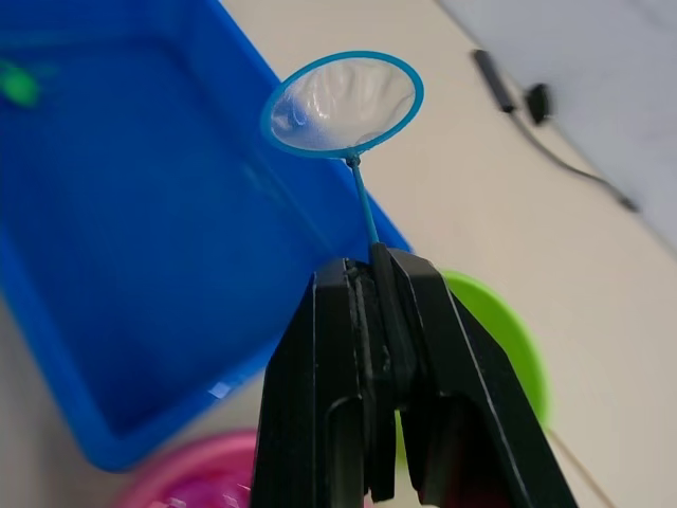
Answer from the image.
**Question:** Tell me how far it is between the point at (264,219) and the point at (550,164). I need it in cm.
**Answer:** Around 37.8cm, point to point.

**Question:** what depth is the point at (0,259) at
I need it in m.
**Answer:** That's 0.165m.

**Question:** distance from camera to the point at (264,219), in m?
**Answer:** Its depth is about 0.292m.

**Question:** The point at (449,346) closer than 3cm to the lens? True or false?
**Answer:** false

